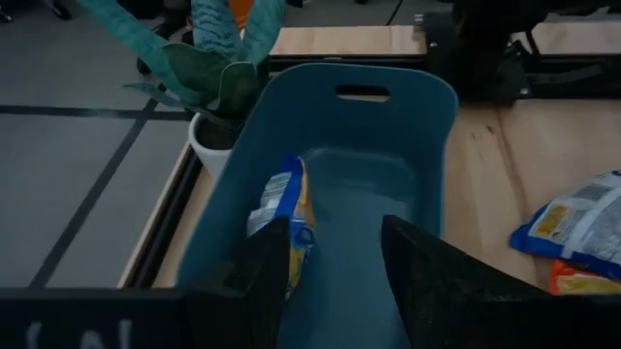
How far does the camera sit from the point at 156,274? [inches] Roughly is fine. 13 inches
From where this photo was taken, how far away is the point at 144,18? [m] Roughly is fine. 2.28 meters
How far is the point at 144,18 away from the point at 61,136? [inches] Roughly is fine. 45 inches
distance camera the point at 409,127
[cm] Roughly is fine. 35 centimeters
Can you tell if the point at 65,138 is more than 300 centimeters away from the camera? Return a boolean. false
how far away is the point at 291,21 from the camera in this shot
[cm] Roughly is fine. 210 centimeters
